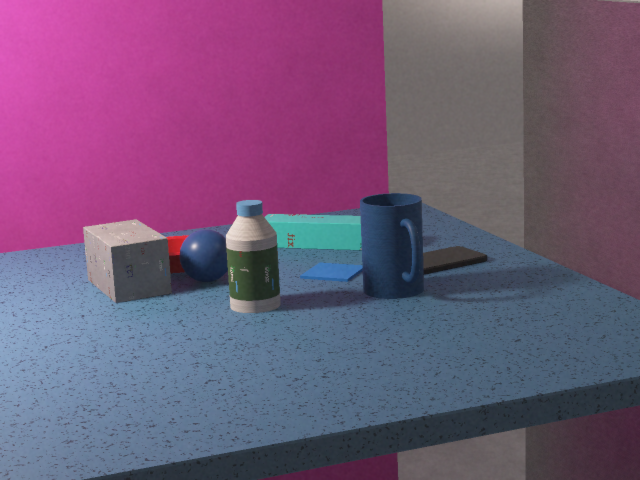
how far away is the mug @ (392, 245) from the camera in this shot
Around 1.46 m
What depth would a depth sensor at the camera report for the bottle @ (252, 261)?
Around 1.43 m
Is the camera more than 3 m away from the surface at (217, 265)?
No
Depth to the ball @ (204, 255), please.
Around 1.55 m
Range to the surface at (198, 273)?
Around 1.56 m
Compute the norm of the vector from the ball @ (204, 255) to the box @ (127, 260).
Around 0.10 m
From the camera, how far is the surface at (367, 226)?
Around 1.47 m
